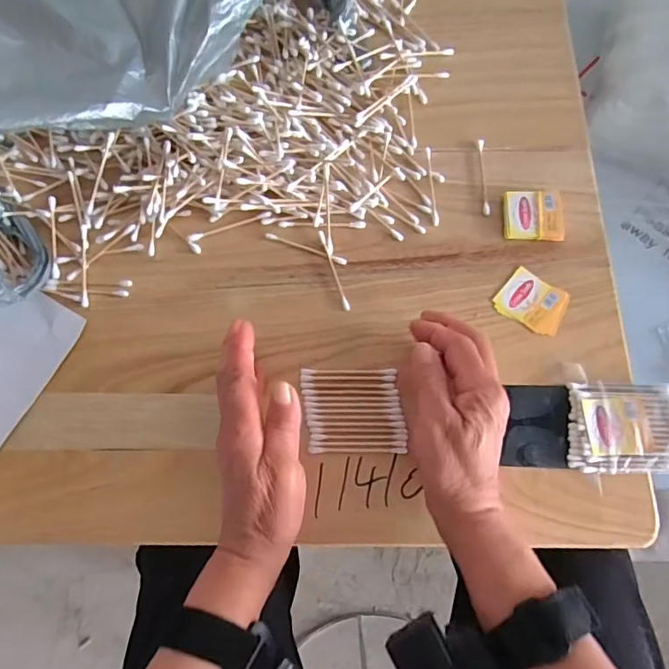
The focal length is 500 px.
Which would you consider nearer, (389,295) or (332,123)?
(389,295)

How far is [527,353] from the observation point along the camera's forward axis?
0.39 meters

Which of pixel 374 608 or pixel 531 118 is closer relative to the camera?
pixel 531 118

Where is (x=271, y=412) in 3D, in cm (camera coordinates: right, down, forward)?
(-3.9, 4.8, 30.7)

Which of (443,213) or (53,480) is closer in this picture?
(53,480)

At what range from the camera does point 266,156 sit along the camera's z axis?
415 millimetres

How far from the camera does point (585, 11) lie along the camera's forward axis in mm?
554

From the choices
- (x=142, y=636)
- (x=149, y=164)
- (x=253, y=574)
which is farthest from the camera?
(x=149, y=164)

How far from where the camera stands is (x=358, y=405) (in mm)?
376

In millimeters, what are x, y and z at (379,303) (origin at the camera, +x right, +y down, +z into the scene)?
(35, -24, 400)

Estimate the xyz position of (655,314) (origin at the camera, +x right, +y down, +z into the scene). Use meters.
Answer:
(0.282, -0.017, 0.452)

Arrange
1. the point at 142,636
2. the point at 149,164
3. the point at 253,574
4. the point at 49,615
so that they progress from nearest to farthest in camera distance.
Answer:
the point at 253,574 < the point at 142,636 < the point at 149,164 < the point at 49,615

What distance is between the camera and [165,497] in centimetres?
35.8

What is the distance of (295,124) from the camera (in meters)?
0.43

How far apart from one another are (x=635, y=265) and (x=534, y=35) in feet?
0.75

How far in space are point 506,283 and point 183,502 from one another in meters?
0.30

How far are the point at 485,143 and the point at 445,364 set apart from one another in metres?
0.22

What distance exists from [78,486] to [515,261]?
0.38m

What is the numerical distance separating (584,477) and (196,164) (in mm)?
383

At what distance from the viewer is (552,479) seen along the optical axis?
361mm

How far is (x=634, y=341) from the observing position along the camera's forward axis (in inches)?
17.83

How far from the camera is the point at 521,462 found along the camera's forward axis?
1.185ft

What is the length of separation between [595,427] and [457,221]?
0.624 feet
